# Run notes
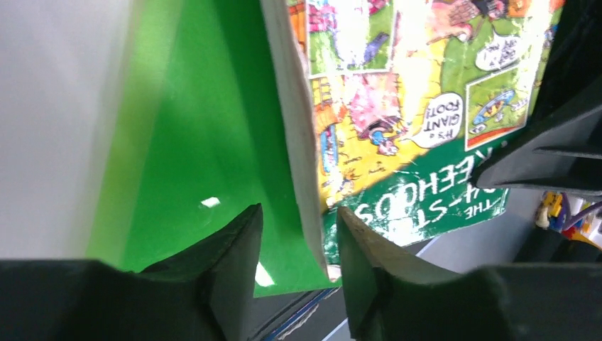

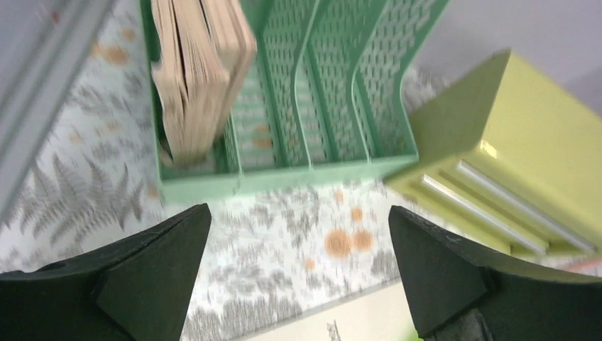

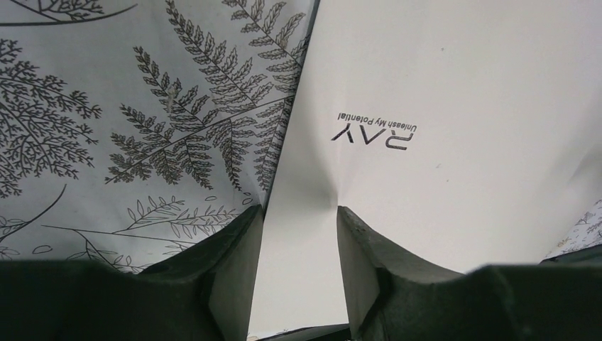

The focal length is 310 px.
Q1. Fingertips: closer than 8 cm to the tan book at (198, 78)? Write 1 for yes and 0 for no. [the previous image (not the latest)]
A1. 0

